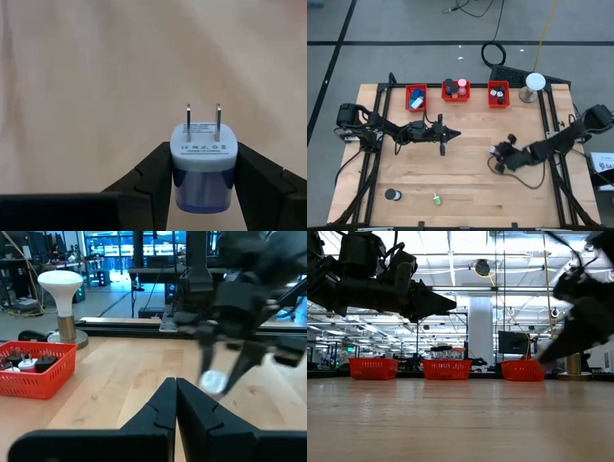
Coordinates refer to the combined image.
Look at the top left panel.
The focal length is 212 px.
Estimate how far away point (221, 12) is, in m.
0.26
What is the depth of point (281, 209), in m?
0.06
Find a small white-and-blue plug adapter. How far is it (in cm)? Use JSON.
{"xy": [204, 166], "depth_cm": 8.3}
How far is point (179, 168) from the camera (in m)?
0.09
